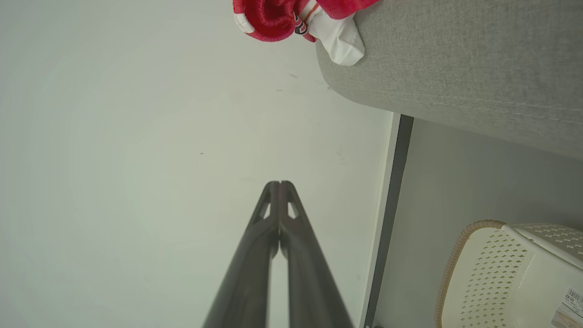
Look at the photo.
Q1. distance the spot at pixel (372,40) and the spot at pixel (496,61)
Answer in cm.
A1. about 13.0 cm

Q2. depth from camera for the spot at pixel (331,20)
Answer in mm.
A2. about 262 mm

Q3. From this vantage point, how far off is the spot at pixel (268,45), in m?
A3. about 0.562 m

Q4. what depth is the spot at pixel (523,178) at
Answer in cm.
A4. about 40.7 cm

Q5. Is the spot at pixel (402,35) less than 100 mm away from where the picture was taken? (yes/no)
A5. no

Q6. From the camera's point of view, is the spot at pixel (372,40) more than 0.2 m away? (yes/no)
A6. yes

